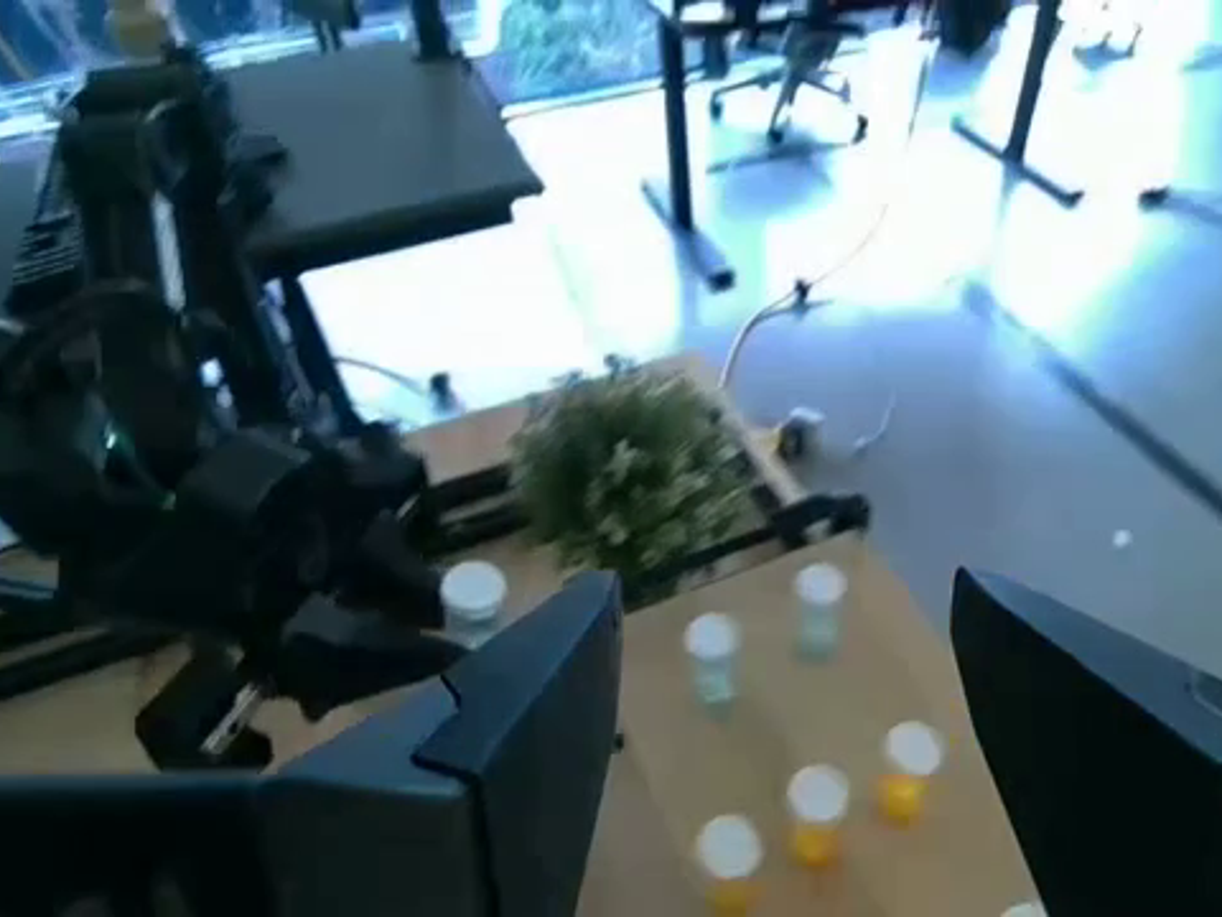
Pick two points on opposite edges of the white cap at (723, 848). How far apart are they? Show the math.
Actual span ≈ 2.8 cm
Opposite edges: (696, 848), (759, 848)
Span in pixels = 759 − 696 = 63 px
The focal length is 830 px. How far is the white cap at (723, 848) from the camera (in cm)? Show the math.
Distance = focal length × actual span / span in pixels = 830 × 2.8 / 63 = 36.9 cm
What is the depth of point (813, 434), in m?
2.10
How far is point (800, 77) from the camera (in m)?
3.36
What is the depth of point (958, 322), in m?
2.46
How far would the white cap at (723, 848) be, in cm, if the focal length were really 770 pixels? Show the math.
Distance = focal length × actual span / span in pixels = 770 × 2.8 / 63 = 34.2 cm
